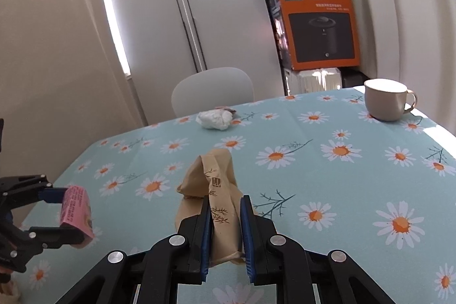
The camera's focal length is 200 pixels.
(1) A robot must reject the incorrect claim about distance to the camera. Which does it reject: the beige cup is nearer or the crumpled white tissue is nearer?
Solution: the crumpled white tissue is nearer
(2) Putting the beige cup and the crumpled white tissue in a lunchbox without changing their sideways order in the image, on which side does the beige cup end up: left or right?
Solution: right
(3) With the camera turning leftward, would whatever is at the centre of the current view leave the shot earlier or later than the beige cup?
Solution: later
